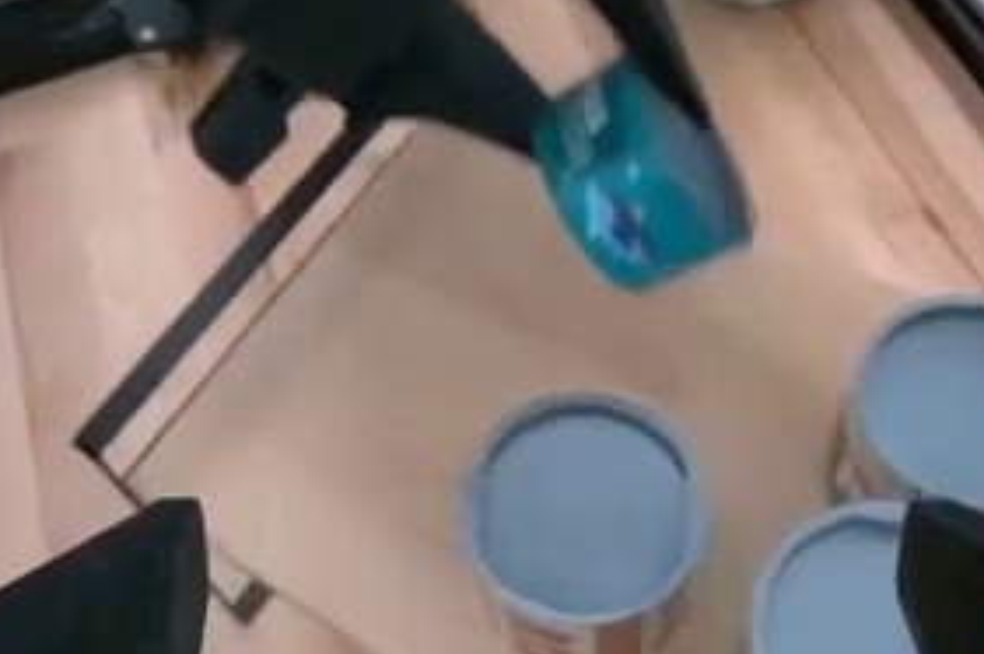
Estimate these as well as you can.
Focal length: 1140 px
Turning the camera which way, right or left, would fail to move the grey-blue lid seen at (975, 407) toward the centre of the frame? Left
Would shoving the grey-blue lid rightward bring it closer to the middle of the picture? No
